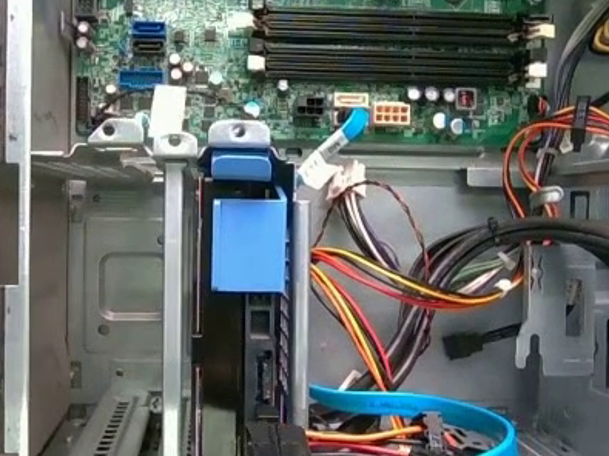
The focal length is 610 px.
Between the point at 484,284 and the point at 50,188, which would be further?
the point at 484,284

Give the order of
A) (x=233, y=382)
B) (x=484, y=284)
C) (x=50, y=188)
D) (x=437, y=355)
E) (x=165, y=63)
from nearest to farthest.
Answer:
(x=233, y=382), (x=50, y=188), (x=165, y=63), (x=484, y=284), (x=437, y=355)

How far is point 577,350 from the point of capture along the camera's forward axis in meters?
0.29

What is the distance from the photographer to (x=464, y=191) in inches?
13.39

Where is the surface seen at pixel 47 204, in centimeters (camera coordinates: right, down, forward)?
(-11.5, -1.1, 26.2)

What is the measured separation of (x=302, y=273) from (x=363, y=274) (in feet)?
0.27

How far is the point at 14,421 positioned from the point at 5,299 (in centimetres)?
3.2

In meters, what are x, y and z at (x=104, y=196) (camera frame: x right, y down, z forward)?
(-0.106, -0.017, 0.313)

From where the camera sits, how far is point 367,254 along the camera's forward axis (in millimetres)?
304

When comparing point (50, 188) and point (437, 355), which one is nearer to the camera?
point (50, 188)

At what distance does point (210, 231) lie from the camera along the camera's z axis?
0.17m

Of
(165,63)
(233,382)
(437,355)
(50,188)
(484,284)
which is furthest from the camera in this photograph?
(437,355)

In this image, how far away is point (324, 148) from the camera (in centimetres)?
26.6

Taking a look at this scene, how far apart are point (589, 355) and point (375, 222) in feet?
0.39

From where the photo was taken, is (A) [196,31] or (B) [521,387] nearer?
(A) [196,31]

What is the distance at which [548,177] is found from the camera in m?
0.32

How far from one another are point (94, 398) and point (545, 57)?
28.7cm

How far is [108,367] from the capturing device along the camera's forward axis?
316 millimetres

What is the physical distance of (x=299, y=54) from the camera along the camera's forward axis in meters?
0.31

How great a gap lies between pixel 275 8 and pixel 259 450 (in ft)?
0.75

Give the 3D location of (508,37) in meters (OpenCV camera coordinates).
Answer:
(0.104, -0.098, 0.323)

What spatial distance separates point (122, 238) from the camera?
0.32m

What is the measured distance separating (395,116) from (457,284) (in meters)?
0.09
